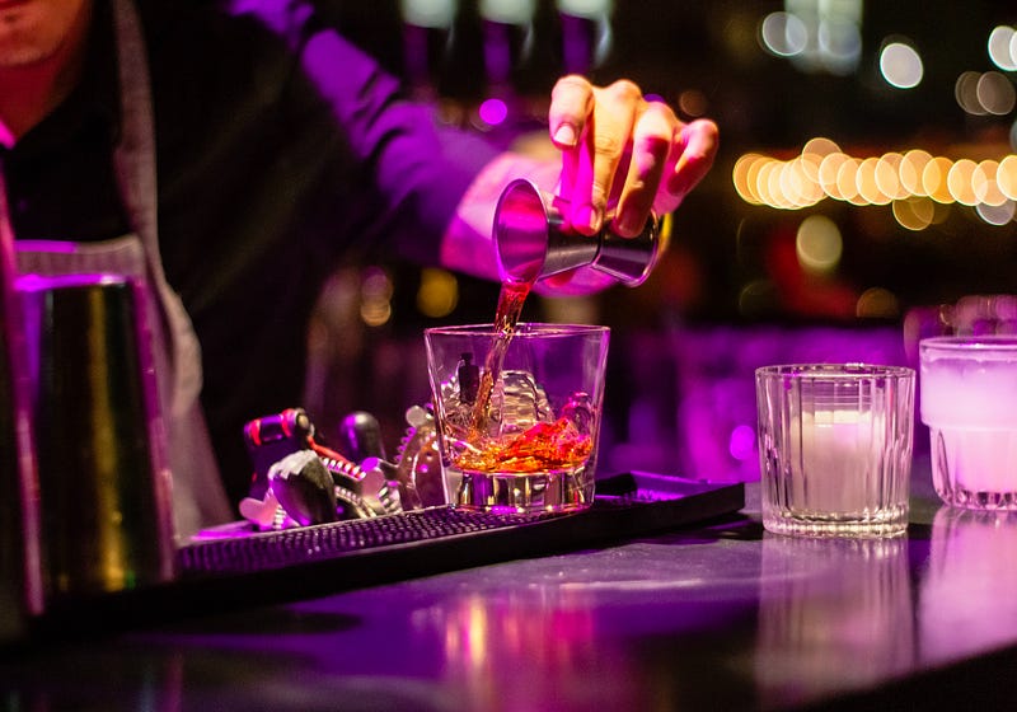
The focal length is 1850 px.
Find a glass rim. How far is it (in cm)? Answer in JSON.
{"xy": [519, 329], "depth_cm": 96.3}
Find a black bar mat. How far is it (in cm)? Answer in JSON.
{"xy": [384, 554], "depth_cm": 85.9}
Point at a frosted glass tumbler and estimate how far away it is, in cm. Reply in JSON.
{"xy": [835, 448], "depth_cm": 95.1}
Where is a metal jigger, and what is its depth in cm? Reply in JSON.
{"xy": [562, 246], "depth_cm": 95.3}
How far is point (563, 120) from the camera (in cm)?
101.6
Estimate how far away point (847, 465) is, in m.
0.951
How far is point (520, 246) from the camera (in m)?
0.969
